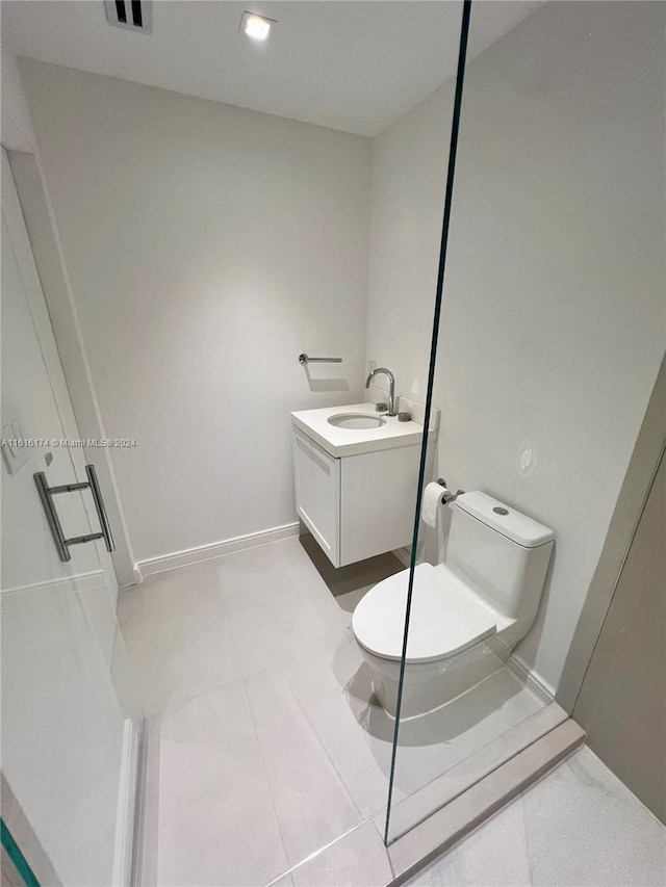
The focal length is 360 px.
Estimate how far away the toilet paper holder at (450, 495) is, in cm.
145.1
